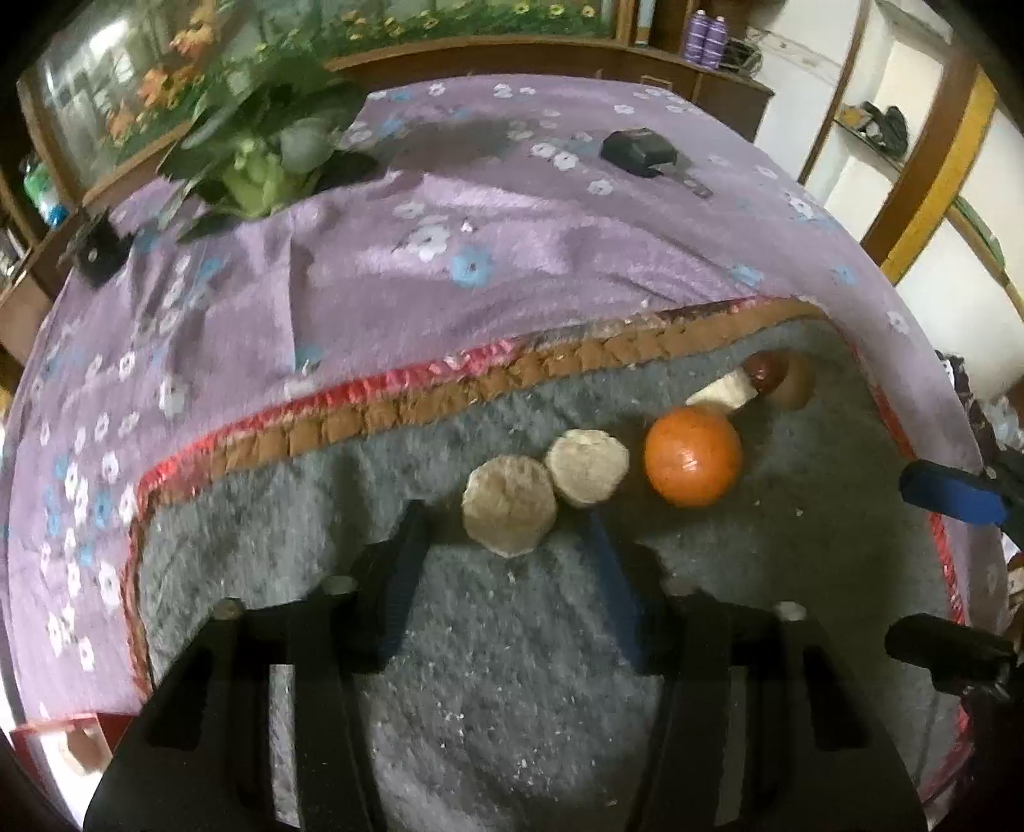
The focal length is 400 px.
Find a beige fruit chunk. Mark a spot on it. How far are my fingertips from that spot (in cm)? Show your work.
Where the fingertips would meet: at (506, 520), depth ≈ 13.1 cm
Beige fruit chunk: at (510, 507), depth ≈ 11.3 cm
Forward = object depth − fingertip depth = 11.3 − 13.1 = -1.8 cm
Right of the fingertips ≈ 0.1 cm
Down from the fingertips ≈ -0.9 cm
Distance = √(forward² + right² + down²) = √((-1.8)² + 0.1² + (-0.9)²) = 2.0 cm
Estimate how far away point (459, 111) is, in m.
0.31
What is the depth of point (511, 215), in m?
0.19
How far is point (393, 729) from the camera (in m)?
0.09
